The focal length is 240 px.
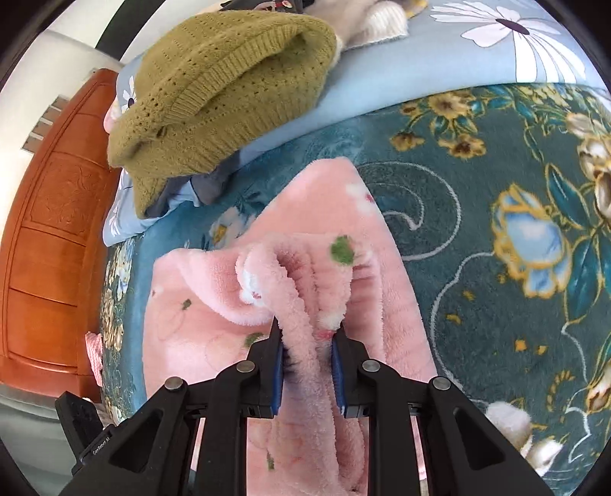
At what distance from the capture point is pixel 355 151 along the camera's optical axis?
0.714 feet

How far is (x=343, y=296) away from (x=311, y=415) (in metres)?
0.057

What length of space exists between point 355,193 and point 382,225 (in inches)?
1.17

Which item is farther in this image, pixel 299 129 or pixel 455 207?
pixel 299 129

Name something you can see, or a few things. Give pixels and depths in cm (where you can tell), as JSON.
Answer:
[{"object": "pink garment", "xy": [301, 290], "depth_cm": 11.0}, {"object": "light blue floral quilt", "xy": [401, 69]}, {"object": "orange wooden cabinet", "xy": [49, 248]}]

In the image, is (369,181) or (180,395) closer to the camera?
(180,395)

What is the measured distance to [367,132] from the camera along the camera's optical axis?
0.215 m

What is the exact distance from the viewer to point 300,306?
4.00 inches

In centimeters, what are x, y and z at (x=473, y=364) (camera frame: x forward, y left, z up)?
(11.9, -11.6, -7.0)

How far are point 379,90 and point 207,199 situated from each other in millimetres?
266

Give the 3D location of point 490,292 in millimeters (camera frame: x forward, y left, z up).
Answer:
(125, -130, -21)

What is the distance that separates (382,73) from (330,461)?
1.018 ft

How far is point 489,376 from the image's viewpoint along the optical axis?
10.9 cm

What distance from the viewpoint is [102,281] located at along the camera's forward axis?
0.753m

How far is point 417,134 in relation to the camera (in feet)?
0.596

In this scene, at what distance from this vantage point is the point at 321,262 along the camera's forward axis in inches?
4.59

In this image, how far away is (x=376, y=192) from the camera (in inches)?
7.68

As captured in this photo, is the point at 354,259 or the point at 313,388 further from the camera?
the point at 354,259
